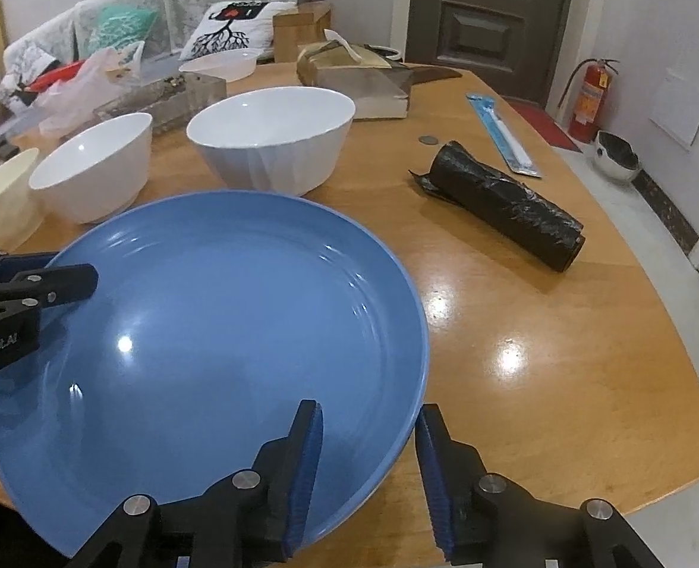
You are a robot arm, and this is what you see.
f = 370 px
The camera is separated from pixel column 595, row 75 by one hundred thirty centimetres.
From the lens, pixel column 367, row 308 is about seventeen centimetres away.
For pixel column 142, row 436 versus pixel column 142, row 91, the deeper object is pixel column 142, row 91.
Pixel column 525, row 98 lies at roughly one hundred eighty-six centimetres from the camera.
Between pixel column 576, row 47 and pixel column 130, row 458, the one that comes first in depth is pixel column 130, row 458.
